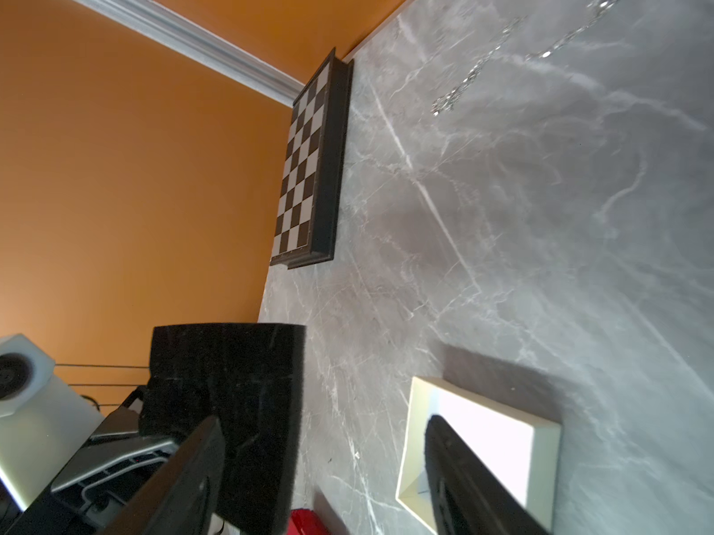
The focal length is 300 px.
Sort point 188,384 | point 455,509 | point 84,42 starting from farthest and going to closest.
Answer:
point 84,42, point 188,384, point 455,509

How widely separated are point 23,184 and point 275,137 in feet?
1.53

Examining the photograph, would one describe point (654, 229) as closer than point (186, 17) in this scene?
Yes

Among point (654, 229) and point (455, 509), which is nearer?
point (455, 509)

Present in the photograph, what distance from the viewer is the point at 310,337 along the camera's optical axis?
0.44 metres

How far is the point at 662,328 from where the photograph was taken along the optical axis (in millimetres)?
167

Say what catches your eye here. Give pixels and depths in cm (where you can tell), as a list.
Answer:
- open box (498, 435): 21.5 cm
- desk (554, 208): 21.4 cm
- necklace (460, 92)

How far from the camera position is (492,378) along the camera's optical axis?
0.742 ft

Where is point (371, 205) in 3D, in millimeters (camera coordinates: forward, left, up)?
(378, -16, 73)

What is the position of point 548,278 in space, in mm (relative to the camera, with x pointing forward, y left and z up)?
(210, -122, -6)

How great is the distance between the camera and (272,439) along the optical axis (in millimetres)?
123

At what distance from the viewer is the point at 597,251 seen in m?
0.19

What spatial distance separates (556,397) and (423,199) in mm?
185

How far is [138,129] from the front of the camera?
0.53 metres

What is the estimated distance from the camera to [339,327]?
0.39 metres

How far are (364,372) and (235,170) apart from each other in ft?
1.68

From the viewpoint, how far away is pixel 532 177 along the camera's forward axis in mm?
229

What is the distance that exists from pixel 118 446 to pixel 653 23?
363mm
